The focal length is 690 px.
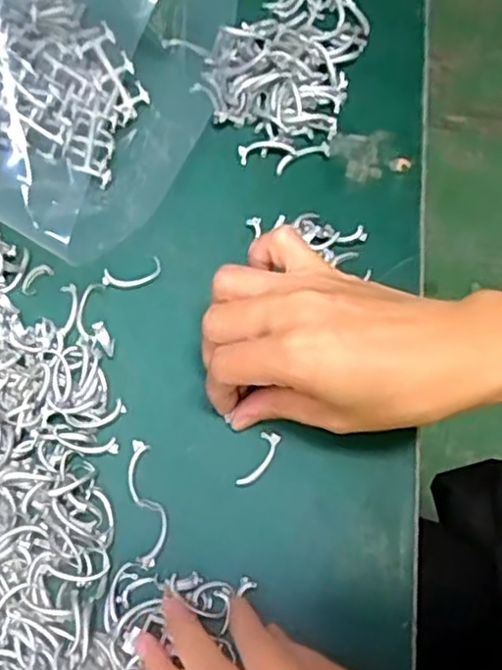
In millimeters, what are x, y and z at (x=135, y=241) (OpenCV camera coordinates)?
(-61, -46, 371)

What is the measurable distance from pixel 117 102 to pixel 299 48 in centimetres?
10.3

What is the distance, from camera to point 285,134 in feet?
1.30

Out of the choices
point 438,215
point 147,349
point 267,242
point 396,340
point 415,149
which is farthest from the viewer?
point 438,215

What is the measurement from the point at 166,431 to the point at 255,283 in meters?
0.08

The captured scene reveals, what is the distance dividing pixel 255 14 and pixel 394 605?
0.34 meters

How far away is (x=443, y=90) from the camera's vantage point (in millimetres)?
1392

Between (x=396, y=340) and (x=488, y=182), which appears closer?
(x=396, y=340)

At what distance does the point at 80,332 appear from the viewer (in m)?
0.35

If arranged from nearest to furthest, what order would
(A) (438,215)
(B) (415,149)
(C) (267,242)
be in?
1. (C) (267,242)
2. (B) (415,149)
3. (A) (438,215)

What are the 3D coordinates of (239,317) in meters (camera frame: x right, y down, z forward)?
(-0.005, -0.006, 0.303)

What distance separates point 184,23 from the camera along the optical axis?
0.43 metres

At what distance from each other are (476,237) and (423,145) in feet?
2.87

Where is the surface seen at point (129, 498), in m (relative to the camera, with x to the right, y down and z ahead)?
(-0.058, 0.078, 0.316)

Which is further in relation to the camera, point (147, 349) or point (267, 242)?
point (147, 349)

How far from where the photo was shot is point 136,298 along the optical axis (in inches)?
14.16

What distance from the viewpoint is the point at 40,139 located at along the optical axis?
390 mm

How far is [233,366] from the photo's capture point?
0.29 meters

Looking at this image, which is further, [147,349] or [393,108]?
[393,108]

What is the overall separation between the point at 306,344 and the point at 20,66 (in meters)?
0.23

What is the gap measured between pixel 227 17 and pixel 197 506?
0.28 meters

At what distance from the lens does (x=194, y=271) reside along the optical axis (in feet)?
1.20

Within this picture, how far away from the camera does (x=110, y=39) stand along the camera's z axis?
0.41m
